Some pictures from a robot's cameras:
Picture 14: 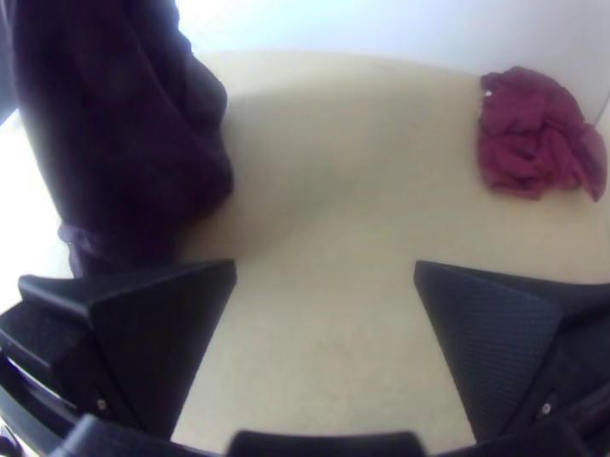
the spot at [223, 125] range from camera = 336 millimetres.
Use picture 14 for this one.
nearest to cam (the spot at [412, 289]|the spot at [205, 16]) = The spot at [412, 289].
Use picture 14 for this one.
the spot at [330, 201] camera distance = 258 millimetres.
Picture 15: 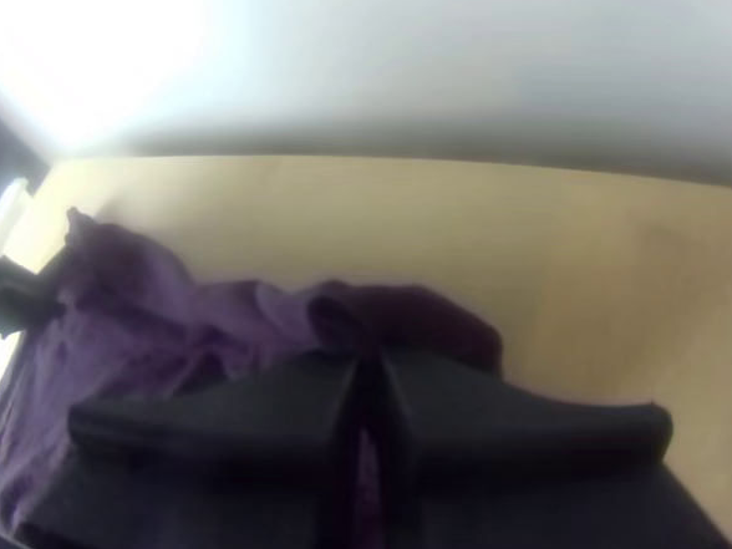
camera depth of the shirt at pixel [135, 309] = 298 millimetres.
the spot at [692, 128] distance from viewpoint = 267 millimetres.
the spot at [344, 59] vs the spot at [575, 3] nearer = The spot at [575, 3].
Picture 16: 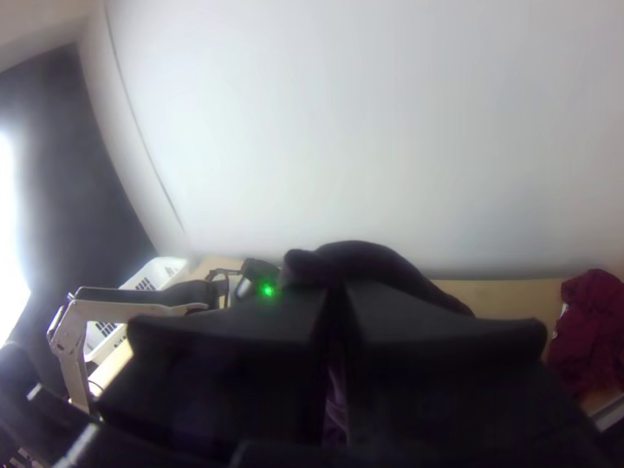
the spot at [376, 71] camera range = 527 millimetres.
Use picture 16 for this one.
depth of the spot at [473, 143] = 511 millimetres.
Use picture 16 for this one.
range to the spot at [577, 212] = 457 millimetres.
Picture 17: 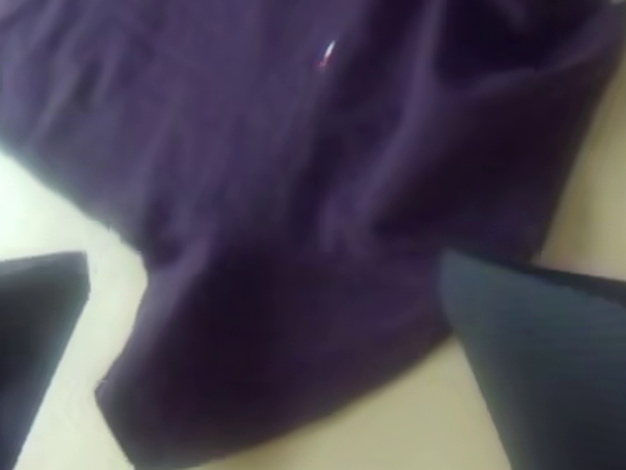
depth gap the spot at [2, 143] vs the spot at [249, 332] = 111 millimetres.
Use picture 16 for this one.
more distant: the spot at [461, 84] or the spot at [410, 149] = The spot at [410, 149].
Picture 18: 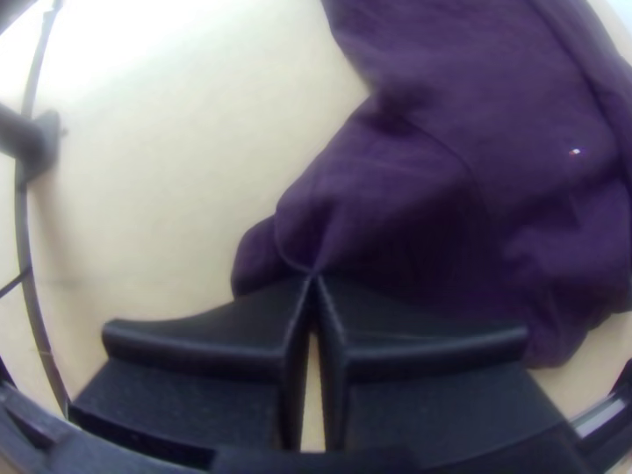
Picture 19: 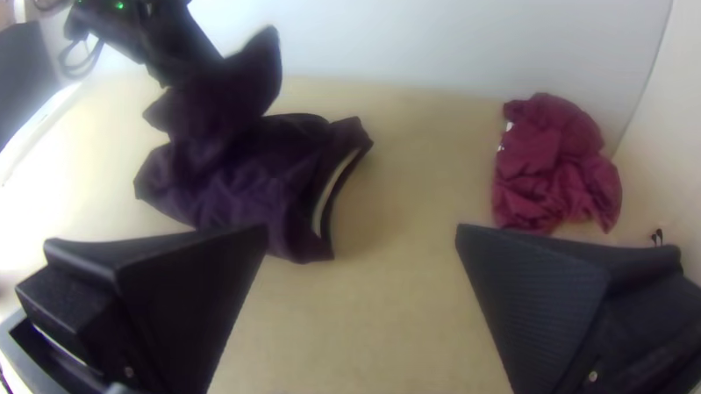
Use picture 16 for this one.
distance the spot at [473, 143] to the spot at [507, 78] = 153 millimetres.
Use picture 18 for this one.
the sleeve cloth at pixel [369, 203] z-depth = 117 millimetres.
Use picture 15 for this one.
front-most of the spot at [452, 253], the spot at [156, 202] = The spot at [452, 253].
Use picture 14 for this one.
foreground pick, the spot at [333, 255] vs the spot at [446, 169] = The spot at [333, 255].
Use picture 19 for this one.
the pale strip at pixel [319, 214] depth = 325 millimetres.
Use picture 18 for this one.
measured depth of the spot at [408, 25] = 148 millimetres.
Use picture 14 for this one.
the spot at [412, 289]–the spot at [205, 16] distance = 699 millimetres.
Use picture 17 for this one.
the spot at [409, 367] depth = 233 millimetres.
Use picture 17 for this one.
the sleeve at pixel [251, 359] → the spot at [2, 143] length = 250 millimetres.
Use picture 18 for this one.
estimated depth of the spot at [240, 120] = 141 millimetres.
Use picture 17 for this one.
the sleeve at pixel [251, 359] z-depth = 246 millimetres.
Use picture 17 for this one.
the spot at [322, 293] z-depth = 241 millimetres.
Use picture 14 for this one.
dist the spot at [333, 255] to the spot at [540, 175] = 228 millimetres.
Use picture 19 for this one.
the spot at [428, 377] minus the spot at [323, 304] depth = -50 millimetres.
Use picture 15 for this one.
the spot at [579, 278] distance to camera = 205 millimetres.
